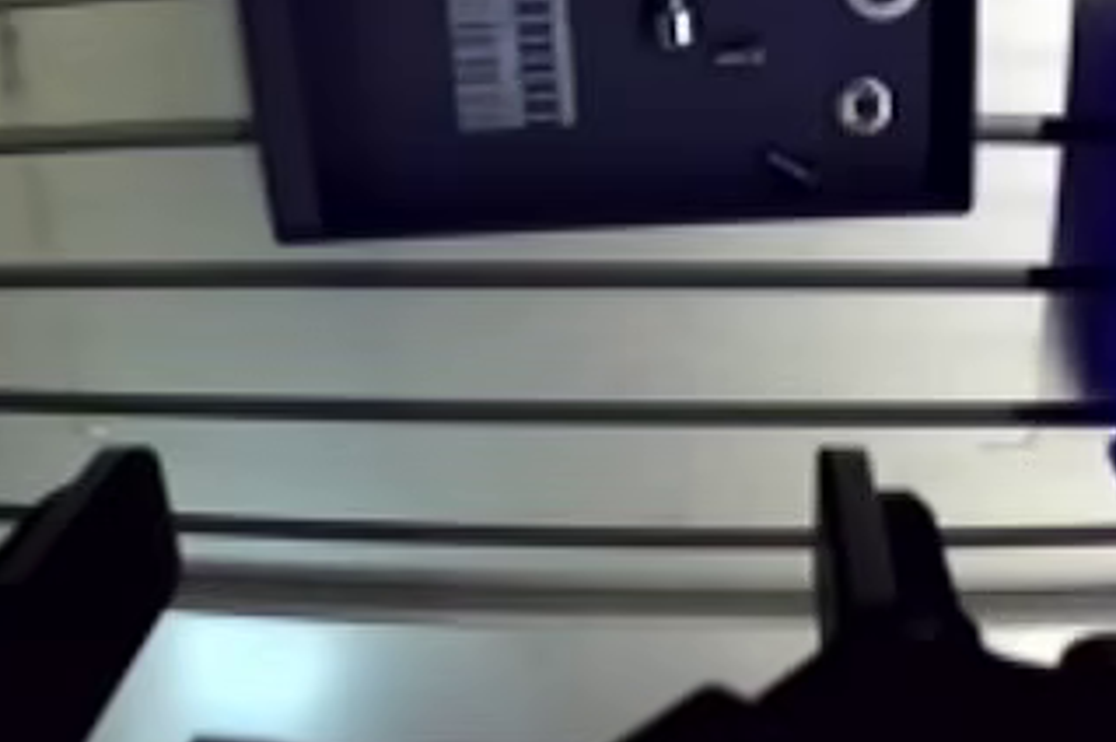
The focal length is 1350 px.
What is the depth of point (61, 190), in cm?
41.4
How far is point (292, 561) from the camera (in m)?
0.478
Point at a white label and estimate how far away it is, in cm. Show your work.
Pixel: (505, 1)
Endpoints: (453, 51), (571, 41)
Size in the image = sqrt((571 - 453)^2 + (51 - 41)^2) = 118 px
True size ≈ 3.6 cm
Distance = focal length * true size / size in the image = 1350 * 3.6 / 118 = 41.2 cm
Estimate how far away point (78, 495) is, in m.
0.147
